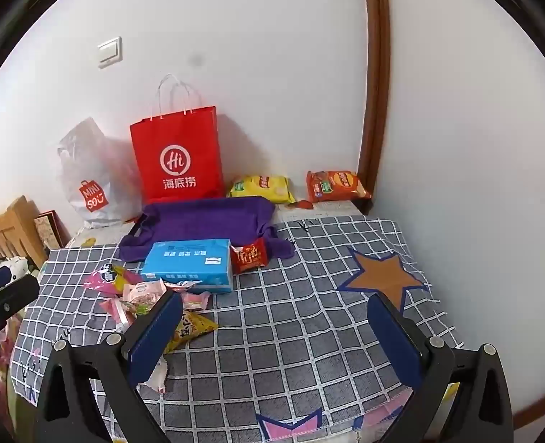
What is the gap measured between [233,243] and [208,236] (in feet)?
0.25

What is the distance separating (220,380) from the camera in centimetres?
23.0

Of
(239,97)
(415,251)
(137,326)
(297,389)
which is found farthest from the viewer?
(239,97)

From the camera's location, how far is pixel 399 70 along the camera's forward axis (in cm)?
44.0

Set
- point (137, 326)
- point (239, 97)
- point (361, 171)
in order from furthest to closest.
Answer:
point (361, 171) > point (239, 97) > point (137, 326)

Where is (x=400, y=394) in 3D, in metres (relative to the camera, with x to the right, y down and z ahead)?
(0.172, 0.228, 0.188)

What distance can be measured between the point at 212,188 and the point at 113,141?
383 millimetres

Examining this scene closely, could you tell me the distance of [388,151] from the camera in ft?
1.94

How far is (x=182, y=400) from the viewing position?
0.646 feet

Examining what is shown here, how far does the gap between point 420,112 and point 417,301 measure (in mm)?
443

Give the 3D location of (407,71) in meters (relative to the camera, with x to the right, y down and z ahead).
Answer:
(0.359, -0.406, 0.409)

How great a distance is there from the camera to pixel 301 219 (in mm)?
563

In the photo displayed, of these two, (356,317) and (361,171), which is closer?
(356,317)

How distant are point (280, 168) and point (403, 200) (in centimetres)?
38.8

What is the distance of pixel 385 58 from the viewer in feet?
1.51

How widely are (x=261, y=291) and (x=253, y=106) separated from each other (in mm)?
496

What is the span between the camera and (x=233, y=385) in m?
0.23

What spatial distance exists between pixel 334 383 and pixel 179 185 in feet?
1.85

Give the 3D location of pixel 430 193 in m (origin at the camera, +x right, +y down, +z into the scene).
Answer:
(0.381, -0.072, 0.435)

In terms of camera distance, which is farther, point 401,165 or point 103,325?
point 401,165

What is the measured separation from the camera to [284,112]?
1.945ft

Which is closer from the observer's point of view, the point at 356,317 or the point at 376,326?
the point at 376,326

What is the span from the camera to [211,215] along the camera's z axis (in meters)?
0.56
